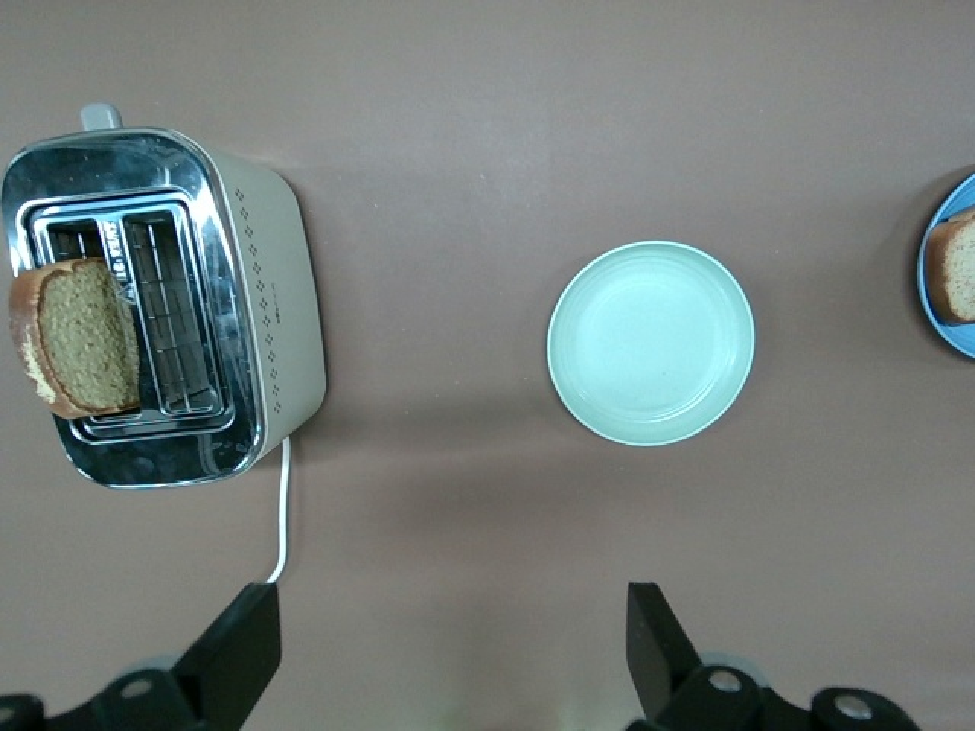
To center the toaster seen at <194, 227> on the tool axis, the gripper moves 0.191 meters to the left and 0.139 meters up.
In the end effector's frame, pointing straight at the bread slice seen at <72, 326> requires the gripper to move up.
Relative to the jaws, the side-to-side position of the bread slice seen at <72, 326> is 0.266 meters to the left.
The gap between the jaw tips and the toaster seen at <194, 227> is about 0.338 meters.
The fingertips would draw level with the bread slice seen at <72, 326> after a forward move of 0.226 meters.
